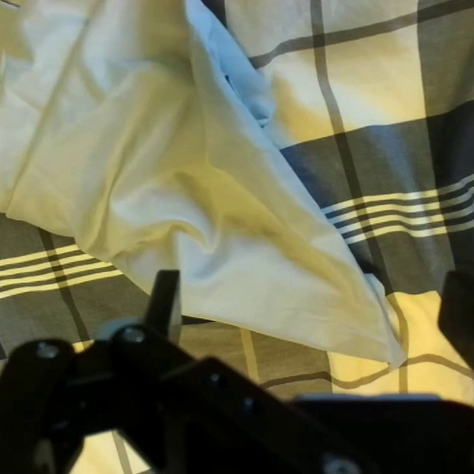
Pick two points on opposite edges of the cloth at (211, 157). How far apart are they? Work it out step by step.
True size ≈ 19.0 cm
Edges: (141, 286), (258, 73)
Size in the image = √((258 - 141)² + (286 - 73)²) = 243 px
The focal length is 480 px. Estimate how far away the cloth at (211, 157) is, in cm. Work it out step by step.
Distance = focal length × true size / size in the image = 480 × 19.0 / 243 = 37.5 cm
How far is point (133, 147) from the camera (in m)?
0.335
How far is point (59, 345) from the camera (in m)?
0.110
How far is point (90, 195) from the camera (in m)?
0.344
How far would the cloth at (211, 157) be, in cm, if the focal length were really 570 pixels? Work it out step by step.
Distance = focal length × true size / size in the image = 570 × 19.0 / 243 = 44.6 cm
